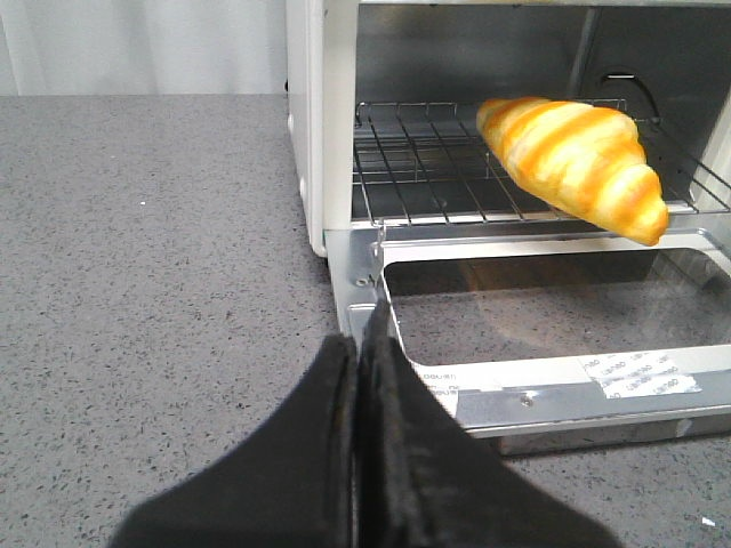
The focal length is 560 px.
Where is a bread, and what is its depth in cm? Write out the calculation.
Location: (572, 153)
Opposite edges: (556, 207), (598, 107)
Size in the image = sqrt((598 - 556)**2 + (207 - 107)**2) = 108 px
Real size ~ 6.7 cm
Depth = focal length * real size / size in the image = 560 * 6.7 / 108 = 34.7 cm
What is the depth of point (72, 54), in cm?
65.0
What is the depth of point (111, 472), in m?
0.27
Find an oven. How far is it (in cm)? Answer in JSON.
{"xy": [560, 333], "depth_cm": 35.8}
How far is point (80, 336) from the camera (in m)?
0.34
